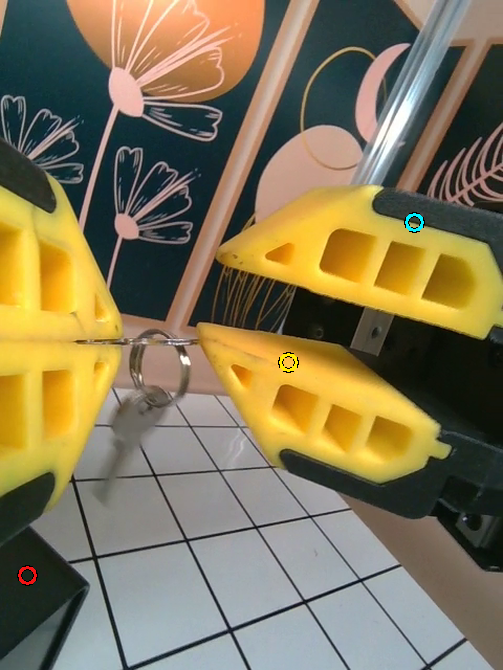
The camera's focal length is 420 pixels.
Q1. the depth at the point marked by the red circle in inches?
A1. The camera is 6.7 inches from the point marked by the red circle.

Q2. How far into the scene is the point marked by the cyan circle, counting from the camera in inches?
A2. It's 3.4 inches away.

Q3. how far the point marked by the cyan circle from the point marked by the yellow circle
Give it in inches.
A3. That's roughly 1.7 inches.

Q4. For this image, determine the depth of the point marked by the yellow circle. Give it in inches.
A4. Its depth is about 4.1 inches.

